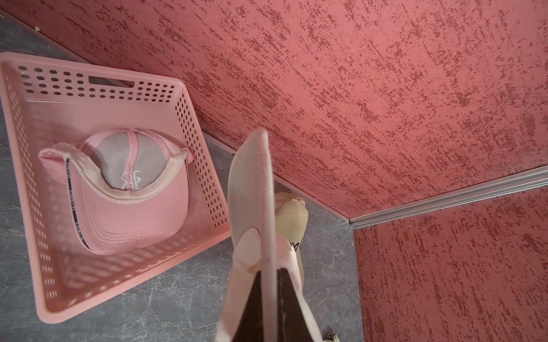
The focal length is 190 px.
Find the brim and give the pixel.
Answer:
(255, 192)

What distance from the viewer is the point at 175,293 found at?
0.351 metres

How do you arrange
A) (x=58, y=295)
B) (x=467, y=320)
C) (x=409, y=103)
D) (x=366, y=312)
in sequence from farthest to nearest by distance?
(x=366, y=312) > (x=467, y=320) > (x=409, y=103) > (x=58, y=295)

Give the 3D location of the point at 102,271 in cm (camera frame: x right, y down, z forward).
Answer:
(-26.5, 14.9, 30.1)

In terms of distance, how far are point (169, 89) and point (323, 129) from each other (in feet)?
1.211

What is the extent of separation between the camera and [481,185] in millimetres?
564

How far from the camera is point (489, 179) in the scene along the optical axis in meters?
0.550

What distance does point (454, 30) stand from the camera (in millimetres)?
292

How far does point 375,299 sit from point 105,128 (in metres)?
0.903

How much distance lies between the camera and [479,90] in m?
0.357

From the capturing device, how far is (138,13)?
0.336 meters

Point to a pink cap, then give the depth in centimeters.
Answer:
(133,215), 33.8 centimeters

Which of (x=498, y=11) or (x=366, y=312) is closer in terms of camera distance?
(x=498, y=11)

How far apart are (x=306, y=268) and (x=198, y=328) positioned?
0.322m

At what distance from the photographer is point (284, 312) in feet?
0.218

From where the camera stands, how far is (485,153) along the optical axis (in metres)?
0.473

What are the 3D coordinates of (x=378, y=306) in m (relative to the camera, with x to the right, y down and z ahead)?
(0.365, 0.440, 0.659)

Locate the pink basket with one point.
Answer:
(44,83)

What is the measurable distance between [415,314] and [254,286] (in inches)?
29.88

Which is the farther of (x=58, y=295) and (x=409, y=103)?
(x=409, y=103)
